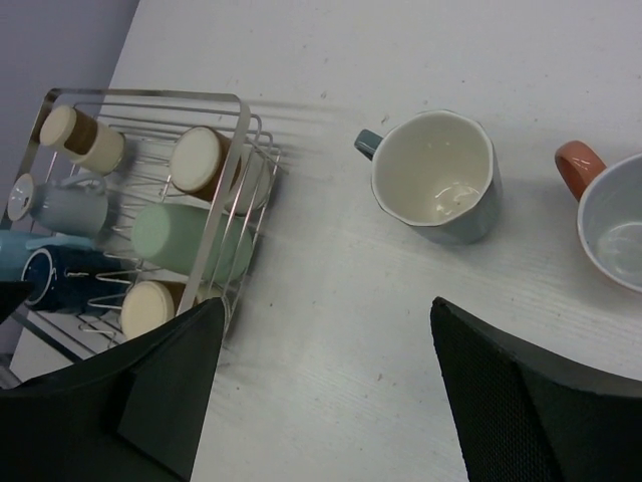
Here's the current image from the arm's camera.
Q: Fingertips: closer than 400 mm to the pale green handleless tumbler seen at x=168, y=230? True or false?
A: True
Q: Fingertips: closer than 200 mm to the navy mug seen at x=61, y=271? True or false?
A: False
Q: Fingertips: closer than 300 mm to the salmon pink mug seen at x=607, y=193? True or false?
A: True
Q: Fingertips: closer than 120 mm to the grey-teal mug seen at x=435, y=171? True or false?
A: False
